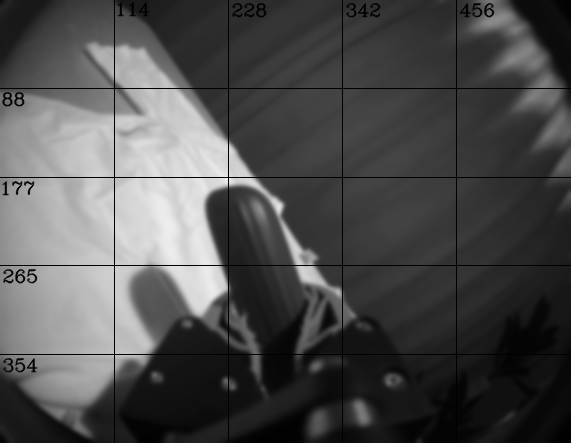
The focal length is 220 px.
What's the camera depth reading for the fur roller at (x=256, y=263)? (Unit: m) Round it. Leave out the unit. 0.09
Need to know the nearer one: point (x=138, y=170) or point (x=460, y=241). point (x=138, y=170)
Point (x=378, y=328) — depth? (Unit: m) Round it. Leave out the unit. 0.08
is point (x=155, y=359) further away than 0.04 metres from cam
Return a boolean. true
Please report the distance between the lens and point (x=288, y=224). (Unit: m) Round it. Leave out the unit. 1.05
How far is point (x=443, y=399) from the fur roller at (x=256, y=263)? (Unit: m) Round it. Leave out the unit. 1.36
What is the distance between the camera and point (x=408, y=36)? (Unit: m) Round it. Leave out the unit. 0.79
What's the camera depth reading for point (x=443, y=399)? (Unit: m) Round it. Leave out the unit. 0.80
